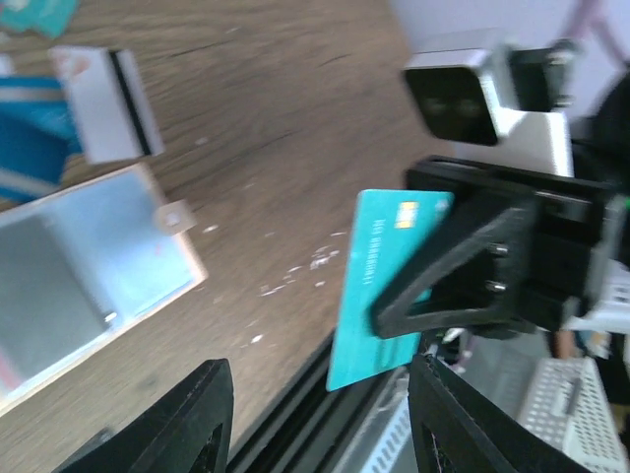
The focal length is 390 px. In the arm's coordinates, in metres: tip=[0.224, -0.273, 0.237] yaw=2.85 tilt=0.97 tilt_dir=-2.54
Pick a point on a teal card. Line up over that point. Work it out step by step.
Teal card: at (395, 221)
Where the gripper would land: (95, 358)
Offset right in the image ≈ 0.048 m
Offset up in the image ≈ 0.054 m
Image right, in the arm's axes = (cos(yaw), sin(yaw)) = (cos(2.85), sin(2.85)) = (-0.958, 0.287)
Image up, in the arm's axes = (-sin(yaw), cos(yaw)) = (-0.287, -0.958)
Move = offset right * image right + offset up * image up = 0.048 * (-0.958, 0.287) + 0.054 * (-0.287, -0.958) = (-0.061, -0.038) m
New position = tip + move = (0.224, -0.273) + (-0.061, -0.038) = (0.163, -0.311) m
Length of the move = sqrt((-0.061)^2 + (-0.038)^2) = 0.072 m
Already lined up (within 0.02 m)? 0.072 >= 0.02, so no
